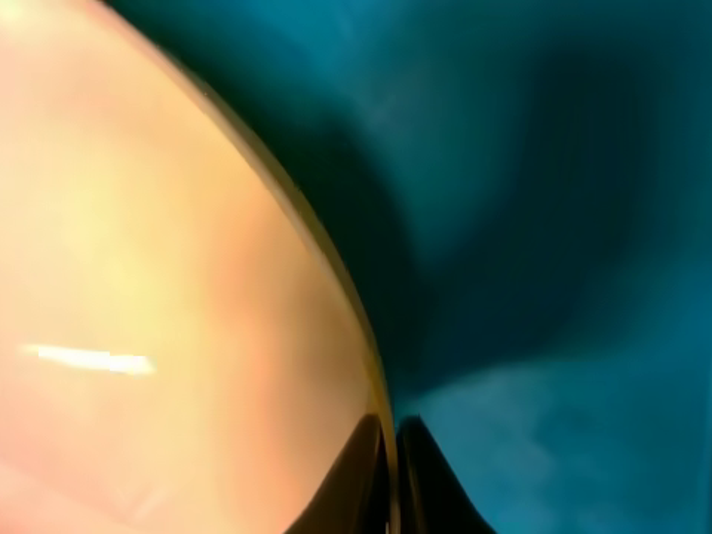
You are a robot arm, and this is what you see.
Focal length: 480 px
**Question:** What's the range from the camera to the surface at (616, 358)?
**Answer:** About 0.092 m.

**Question:** What depth would a depth sensor at the camera report for the surface at (279, 306)?
**Answer:** It's roughly 0.096 m from the lens.

**Question:** Range to the surface at (255, 310)?
**Answer:** I'd say 0.097 m.

**Question:** Estimate depth: the surface at (43, 126).
**Answer:** Roughly 0.097 m.

